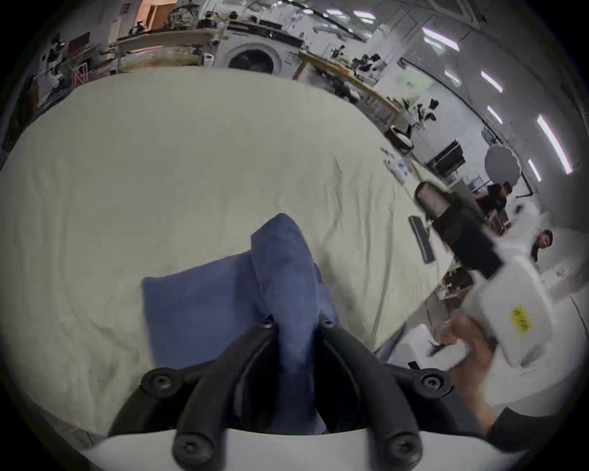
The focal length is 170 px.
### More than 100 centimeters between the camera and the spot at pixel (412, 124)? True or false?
true

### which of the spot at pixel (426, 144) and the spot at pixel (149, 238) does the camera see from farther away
the spot at pixel (426, 144)

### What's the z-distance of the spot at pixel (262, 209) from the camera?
about 27.1 centimeters

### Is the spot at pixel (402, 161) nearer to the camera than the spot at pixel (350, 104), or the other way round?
the spot at pixel (402, 161)

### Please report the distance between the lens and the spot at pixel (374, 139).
about 71.3 centimeters

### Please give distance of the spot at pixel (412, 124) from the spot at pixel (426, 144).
about 76.2 centimeters

